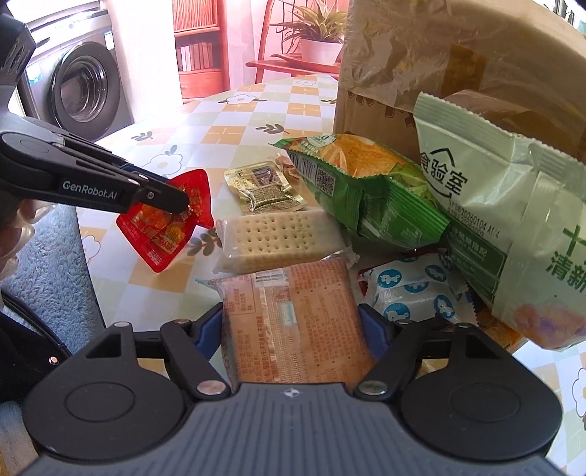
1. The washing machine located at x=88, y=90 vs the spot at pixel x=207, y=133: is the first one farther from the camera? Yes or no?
yes
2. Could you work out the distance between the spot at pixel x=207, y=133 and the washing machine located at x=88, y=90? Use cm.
120
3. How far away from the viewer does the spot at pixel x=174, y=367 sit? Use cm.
6
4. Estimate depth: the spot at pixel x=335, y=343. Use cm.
12
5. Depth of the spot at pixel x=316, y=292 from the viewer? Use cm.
13
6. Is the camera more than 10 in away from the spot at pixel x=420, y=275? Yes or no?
no
